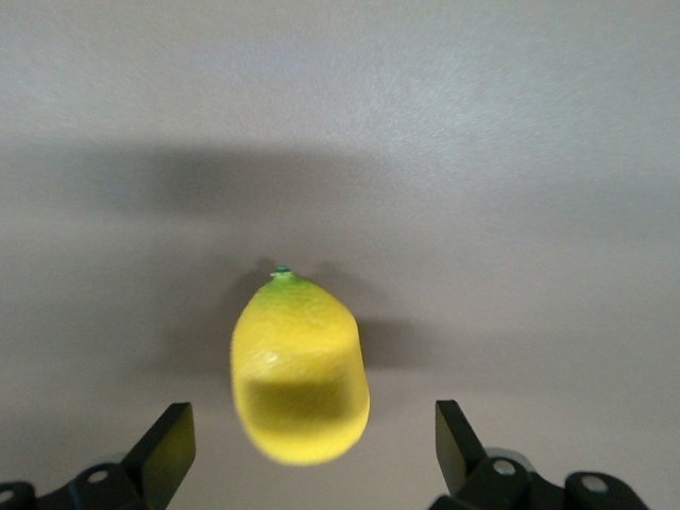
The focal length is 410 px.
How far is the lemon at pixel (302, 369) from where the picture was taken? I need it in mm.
157 millimetres.
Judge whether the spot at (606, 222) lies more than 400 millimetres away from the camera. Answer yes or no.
No.
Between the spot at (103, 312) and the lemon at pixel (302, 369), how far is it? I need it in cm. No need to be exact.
12 centimetres.
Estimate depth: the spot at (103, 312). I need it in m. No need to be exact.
0.21 metres.
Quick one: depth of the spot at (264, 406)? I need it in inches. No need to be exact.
6 inches.
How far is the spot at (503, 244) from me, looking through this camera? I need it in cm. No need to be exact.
21 centimetres.
